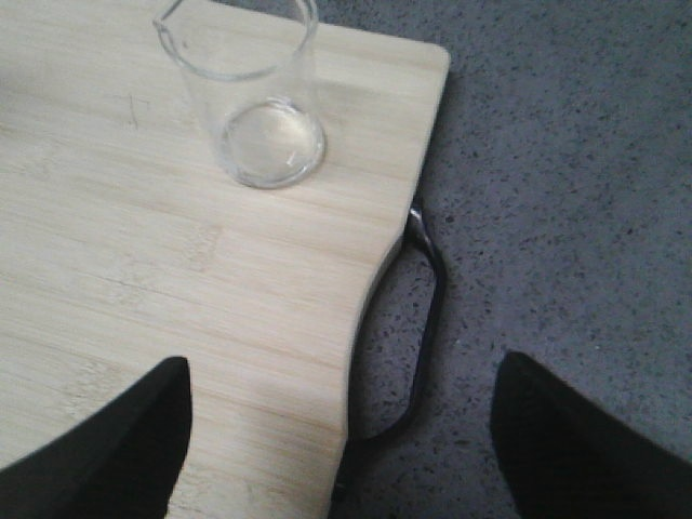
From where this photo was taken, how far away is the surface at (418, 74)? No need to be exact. 9 in
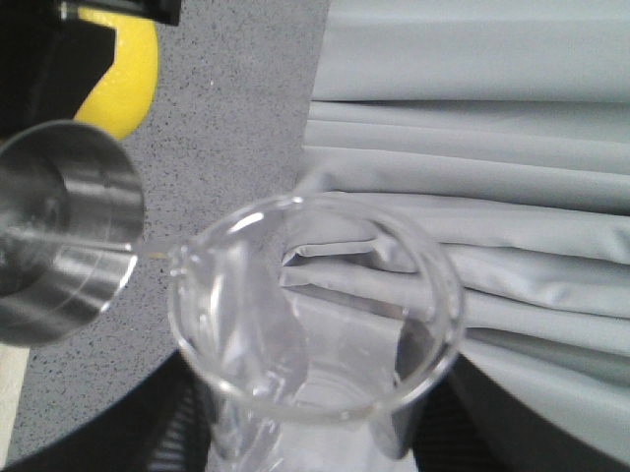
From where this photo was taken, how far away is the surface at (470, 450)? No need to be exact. 3 in
